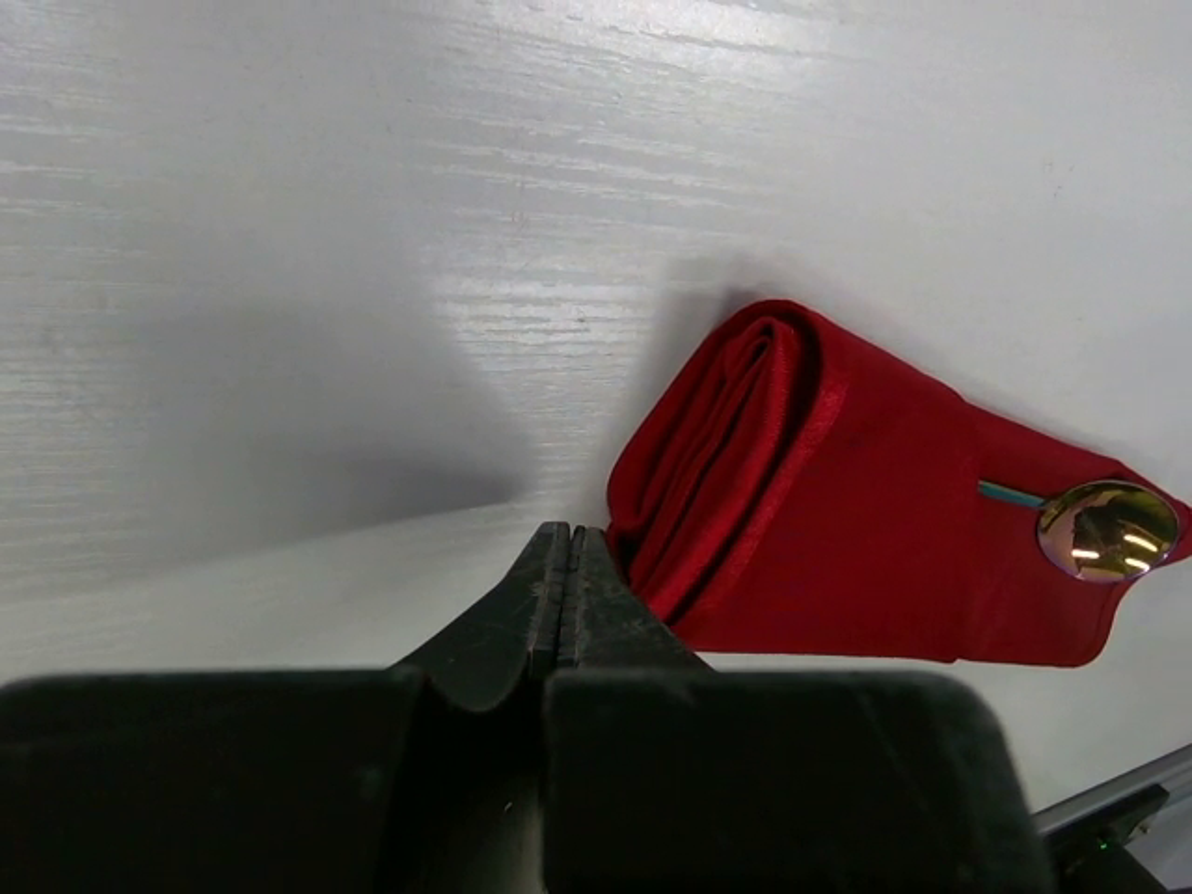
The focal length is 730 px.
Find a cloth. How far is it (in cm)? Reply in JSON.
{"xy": [796, 507], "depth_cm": 16.6}
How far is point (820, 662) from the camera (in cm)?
23.7
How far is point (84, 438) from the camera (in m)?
0.116
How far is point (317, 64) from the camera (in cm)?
10.3
